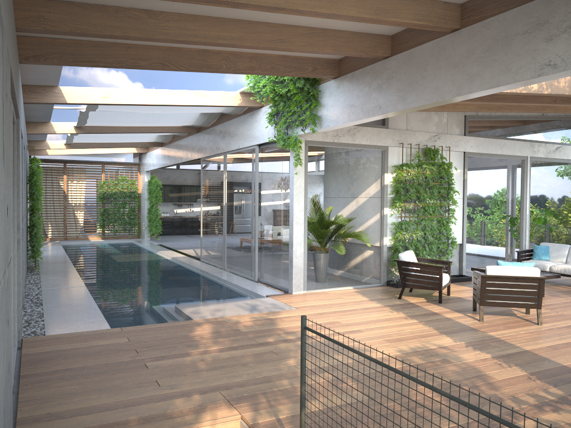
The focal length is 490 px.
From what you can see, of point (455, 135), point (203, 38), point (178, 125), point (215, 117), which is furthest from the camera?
point (178, 125)

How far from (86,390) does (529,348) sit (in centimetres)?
455

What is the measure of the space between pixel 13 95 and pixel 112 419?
2756 mm

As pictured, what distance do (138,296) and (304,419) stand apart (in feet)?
20.3

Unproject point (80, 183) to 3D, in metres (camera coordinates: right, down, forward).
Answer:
(-8.09, -1.20, 19.48)

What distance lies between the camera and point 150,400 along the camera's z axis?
156 inches

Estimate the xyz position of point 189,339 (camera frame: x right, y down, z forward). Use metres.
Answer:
(-1.10, 1.44, 5.68)

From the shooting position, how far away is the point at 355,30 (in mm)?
5879

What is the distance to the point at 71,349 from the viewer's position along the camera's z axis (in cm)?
526

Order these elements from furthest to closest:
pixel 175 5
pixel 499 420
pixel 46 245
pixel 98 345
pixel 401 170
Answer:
pixel 46 245 → pixel 401 170 → pixel 98 345 → pixel 175 5 → pixel 499 420

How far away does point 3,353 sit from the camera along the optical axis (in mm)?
2317

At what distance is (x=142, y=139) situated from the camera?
51.5ft

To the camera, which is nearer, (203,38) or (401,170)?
(203,38)

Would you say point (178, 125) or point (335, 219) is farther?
point (178, 125)

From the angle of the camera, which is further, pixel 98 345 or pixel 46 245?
pixel 46 245

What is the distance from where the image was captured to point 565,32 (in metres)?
4.12

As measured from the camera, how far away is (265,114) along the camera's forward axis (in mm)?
8800

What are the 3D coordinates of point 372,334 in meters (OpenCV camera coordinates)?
(1.05, 1.46, 5.96)

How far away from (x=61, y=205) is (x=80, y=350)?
15.9m

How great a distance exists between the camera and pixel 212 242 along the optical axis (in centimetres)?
1229

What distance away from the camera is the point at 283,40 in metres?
5.48

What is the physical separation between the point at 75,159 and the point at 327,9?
17162 millimetres

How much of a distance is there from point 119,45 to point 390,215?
5744mm
